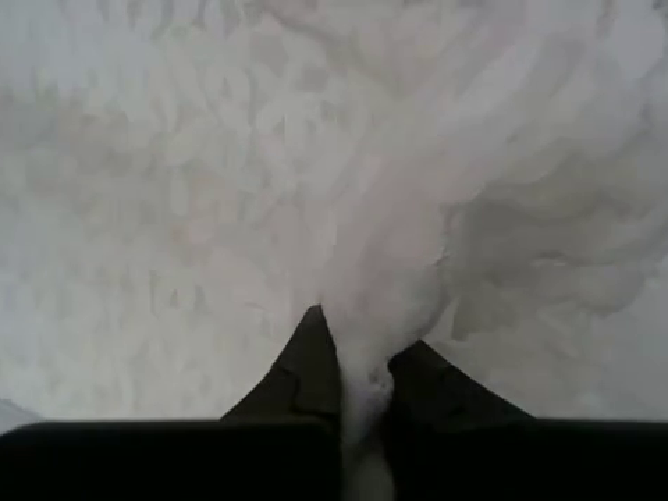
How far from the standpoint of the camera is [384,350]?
0.265 feet

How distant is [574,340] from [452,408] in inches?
4.76

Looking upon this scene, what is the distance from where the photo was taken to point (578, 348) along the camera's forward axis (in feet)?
0.526

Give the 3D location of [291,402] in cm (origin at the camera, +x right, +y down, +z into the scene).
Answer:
(-0.6, 2.1, 6.1)

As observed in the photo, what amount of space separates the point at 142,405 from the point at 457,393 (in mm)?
180

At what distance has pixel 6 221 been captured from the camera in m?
0.213

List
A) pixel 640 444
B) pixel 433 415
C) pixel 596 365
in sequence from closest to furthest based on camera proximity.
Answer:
pixel 640 444, pixel 433 415, pixel 596 365

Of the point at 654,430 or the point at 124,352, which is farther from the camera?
the point at 124,352

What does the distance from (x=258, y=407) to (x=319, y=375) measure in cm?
1.3

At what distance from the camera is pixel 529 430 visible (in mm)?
36

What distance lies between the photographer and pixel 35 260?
0.689 feet

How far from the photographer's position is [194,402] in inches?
7.75

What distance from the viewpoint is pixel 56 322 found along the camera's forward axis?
208 millimetres

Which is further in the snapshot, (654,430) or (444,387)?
(444,387)

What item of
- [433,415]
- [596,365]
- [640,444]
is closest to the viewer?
[640,444]

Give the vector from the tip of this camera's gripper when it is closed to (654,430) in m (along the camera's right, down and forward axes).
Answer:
(0.022, -0.005, -0.073)

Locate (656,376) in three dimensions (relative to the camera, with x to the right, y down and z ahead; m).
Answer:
(0.107, 0.042, 0.155)

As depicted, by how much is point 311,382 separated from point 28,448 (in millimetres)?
40

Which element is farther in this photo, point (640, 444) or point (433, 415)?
point (433, 415)

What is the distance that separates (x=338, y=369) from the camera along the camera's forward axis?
0.241 feet

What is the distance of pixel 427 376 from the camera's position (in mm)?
70

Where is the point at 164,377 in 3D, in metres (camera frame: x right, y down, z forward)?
(-0.077, 0.058, 0.199)

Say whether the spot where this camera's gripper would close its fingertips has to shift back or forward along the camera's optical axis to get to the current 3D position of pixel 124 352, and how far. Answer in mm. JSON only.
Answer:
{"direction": "forward", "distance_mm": 92}

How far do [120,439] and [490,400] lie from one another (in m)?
0.050

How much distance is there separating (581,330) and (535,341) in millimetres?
15

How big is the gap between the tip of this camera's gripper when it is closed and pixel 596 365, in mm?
102
